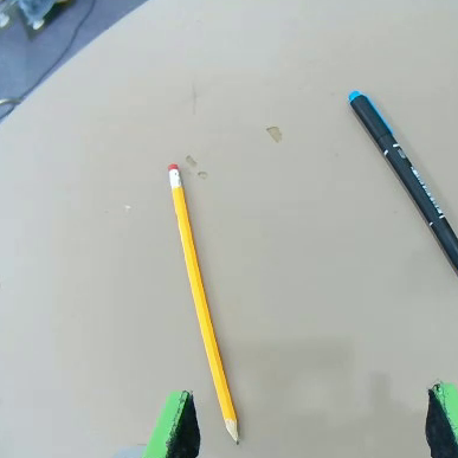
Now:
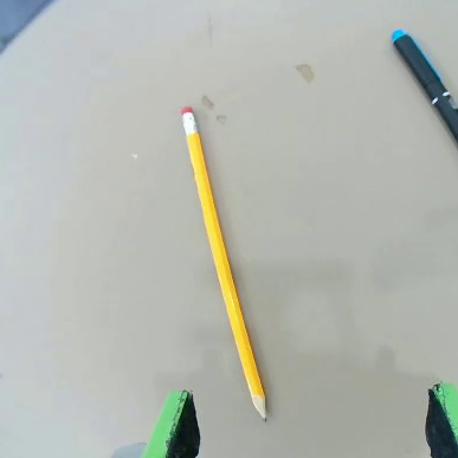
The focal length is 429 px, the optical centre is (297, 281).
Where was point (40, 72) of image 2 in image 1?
[47, 131]
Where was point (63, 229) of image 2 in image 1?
[62, 270]
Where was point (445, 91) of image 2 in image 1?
[395, 143]
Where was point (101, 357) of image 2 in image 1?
[91, 387]
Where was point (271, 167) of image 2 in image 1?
[244, 217]
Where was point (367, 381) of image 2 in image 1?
[331, 408]
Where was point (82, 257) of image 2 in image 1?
[78, 296]
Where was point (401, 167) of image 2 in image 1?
[358, 213]
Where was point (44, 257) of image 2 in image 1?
[44, 295]
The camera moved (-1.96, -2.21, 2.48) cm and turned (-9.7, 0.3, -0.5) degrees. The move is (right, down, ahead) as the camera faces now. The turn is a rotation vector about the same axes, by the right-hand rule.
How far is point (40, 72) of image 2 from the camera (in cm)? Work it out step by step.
Same point in image 1: (47, 131)
Lens distortion: too large to triangulate
Estimated depth ~ 24.4 cm
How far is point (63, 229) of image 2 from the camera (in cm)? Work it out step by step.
Same point in image 1: (62, 270)
Lens distortion: too large to triangulate
Estimated depth ~ 24.6 cm
